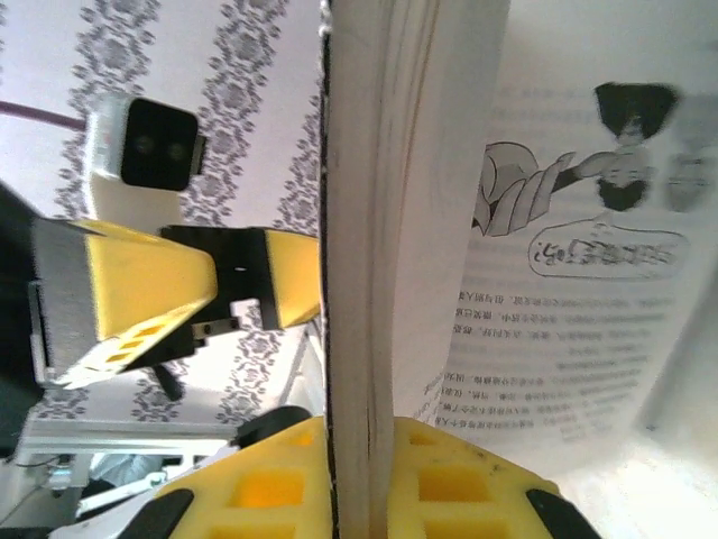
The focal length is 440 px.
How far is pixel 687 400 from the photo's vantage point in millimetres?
230

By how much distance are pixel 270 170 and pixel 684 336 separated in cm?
51.0

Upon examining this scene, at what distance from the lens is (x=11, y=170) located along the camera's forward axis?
0.507 meters

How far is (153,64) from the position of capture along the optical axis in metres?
0.511

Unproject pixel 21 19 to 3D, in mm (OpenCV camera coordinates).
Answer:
(-351, -265, 456)

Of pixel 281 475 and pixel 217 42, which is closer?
pixel 281 475

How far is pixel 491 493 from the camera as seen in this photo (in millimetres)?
66

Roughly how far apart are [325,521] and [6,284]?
24.6 centimetres

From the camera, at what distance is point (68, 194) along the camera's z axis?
0.538 meters

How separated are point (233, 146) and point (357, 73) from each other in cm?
57.2

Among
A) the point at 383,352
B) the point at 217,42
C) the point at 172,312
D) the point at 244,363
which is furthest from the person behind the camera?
the point at 244,363

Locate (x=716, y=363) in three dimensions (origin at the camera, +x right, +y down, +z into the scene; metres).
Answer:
(0.182, 0.045, 0.222)

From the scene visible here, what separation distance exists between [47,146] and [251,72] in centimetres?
25.5

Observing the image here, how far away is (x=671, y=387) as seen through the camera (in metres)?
0.238

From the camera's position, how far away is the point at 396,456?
7.3cm

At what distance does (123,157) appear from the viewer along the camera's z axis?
0.207 meters

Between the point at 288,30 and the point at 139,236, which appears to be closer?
the point at 139,236

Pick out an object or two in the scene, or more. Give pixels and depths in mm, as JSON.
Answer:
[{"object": "page block", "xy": [377, 225], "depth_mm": 60}]
